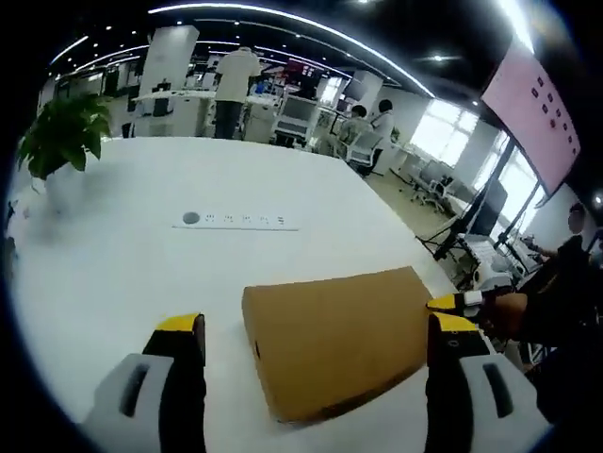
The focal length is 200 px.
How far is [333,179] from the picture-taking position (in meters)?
0.788

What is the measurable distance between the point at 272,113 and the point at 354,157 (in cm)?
136.4

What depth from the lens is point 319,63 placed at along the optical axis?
16.270 ft

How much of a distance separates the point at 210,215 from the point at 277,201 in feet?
0.630

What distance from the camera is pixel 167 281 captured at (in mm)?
255

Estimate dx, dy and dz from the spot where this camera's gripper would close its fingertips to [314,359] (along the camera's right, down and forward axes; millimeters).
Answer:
(4, 80, 47)

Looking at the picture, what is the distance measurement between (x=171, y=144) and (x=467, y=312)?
1040 mm

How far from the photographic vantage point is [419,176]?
373.4 cm

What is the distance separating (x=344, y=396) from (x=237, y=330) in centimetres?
17.6

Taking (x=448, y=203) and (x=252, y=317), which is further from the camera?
(x=448, y=203)

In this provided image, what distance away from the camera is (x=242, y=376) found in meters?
0.199

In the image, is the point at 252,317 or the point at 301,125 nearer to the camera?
the point at 252,317

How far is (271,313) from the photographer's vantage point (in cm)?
19.8

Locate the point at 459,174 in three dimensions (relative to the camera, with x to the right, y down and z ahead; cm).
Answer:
(348.2, -132.9, 367.1)

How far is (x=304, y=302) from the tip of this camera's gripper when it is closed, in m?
0.104

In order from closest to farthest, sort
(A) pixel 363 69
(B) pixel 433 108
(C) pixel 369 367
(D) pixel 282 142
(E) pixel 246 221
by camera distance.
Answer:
(C) pixel 369 367
(E) pixel 246 221
(D) pixel 282 142
(B) pixel 433 108
(A) pixel 363 69

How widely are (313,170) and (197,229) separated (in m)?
0.556

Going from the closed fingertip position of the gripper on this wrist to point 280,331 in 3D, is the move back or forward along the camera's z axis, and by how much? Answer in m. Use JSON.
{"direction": "forward", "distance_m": 0.060}

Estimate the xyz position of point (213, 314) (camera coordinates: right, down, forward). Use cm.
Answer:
(-14.9, 12.6, 25.2)

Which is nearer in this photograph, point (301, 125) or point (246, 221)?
point (246, 221)

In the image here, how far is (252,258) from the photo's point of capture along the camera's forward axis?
1.185 feet

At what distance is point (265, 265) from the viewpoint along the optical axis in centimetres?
35.9

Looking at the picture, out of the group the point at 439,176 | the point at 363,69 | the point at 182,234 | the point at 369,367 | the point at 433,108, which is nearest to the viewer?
the point at 369,367

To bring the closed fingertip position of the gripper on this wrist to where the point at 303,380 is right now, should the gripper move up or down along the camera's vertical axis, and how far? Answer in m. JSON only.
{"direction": "down", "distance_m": 0.092}

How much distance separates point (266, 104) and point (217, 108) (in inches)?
28.51

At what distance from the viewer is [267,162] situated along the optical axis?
2.337 feet

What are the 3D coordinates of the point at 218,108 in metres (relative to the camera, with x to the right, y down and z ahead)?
(-1.230, -1.574, 2.006)
